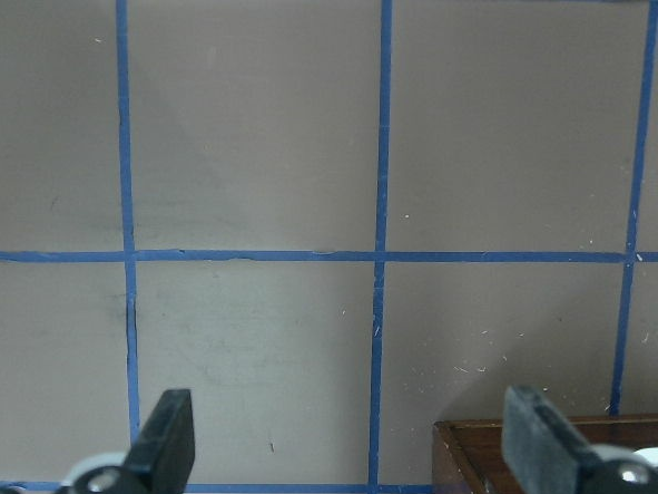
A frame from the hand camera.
[INFO] the box at [484, 470] position wrt fingertips: 12.7 cm right, 18.2 cm down and 24.1 cm forward
